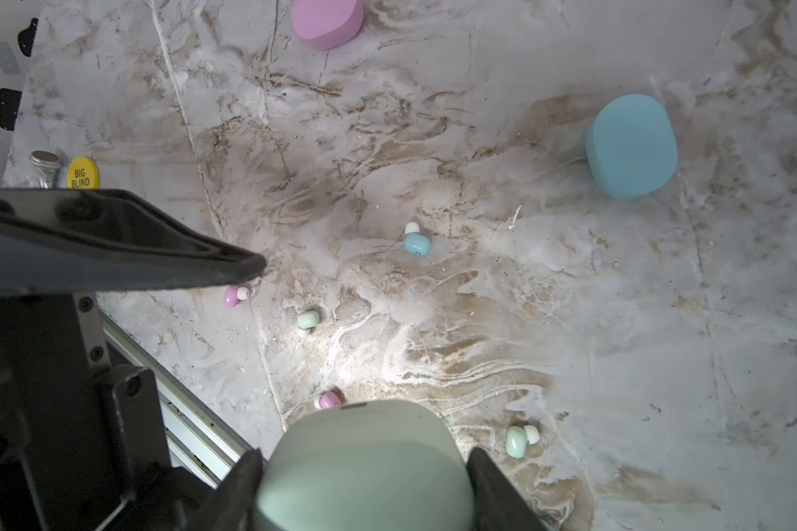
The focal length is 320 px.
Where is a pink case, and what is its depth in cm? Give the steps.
Position in the image: (327, 17)
Edge pixels: (291, 22), (362, 22)
Apparent span = 362 - 291 = 71 px
Physical span ≈ 6.0 cm
Depth = focal length · physical span / apparent span = 320 · 6.0 / 71 = 27.0 cm
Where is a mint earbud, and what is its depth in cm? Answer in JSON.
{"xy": [517, 439], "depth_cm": 24.6}
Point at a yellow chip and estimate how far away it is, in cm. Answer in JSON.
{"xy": [80, 172], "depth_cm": 39.8}
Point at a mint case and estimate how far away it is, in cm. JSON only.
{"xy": [361, 501], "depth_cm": 8.2}
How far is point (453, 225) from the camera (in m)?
0.26
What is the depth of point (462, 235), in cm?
26.2
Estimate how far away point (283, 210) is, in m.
0.31
